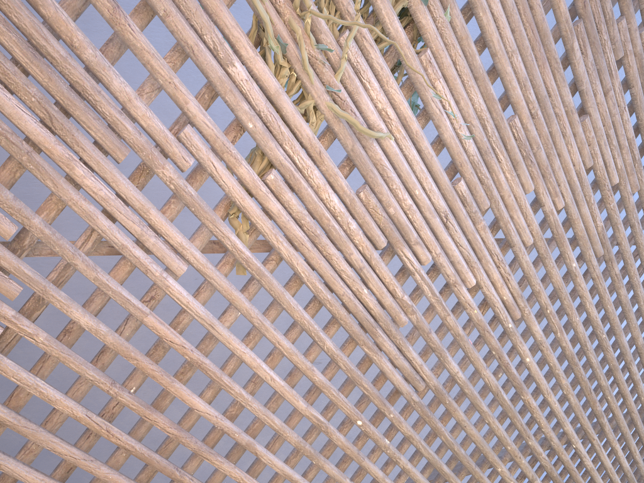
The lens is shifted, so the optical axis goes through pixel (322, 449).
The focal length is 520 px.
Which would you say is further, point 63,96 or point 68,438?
point 68,438

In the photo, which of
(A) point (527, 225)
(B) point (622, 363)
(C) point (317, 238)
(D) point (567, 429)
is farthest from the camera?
(B) point (622, 363)

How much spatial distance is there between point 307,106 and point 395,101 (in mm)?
220

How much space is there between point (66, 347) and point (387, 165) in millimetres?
829

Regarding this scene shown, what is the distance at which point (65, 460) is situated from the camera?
1112 millimetres

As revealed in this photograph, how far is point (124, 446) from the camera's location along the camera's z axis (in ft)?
3.63

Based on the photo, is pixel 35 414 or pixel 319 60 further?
pixel 35 414

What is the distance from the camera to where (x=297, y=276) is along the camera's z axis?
1.25m

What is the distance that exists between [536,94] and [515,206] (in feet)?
0.91

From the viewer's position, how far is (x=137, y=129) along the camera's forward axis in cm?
93

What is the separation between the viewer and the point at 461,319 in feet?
10.5

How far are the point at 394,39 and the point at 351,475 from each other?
7.74ft

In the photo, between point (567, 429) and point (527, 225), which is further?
point (567, 429)

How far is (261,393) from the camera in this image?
2791 millimetres

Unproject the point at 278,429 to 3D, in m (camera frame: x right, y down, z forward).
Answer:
(-0.11, -0.05, 1.29)

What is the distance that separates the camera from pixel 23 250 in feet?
3.12

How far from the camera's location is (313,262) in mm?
1200

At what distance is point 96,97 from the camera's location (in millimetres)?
883

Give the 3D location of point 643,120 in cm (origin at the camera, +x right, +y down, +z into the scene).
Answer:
(102, -104, 164)

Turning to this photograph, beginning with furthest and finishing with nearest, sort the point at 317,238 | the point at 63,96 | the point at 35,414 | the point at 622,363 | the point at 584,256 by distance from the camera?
the point at 622,363 > the point at 35,414 > the point at 584,256 > the point at 317,238 > the point at 63,96

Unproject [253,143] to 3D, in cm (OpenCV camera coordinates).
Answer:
(-31, -139, 235)

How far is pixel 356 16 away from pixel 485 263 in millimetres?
688

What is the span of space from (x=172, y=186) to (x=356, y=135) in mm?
450
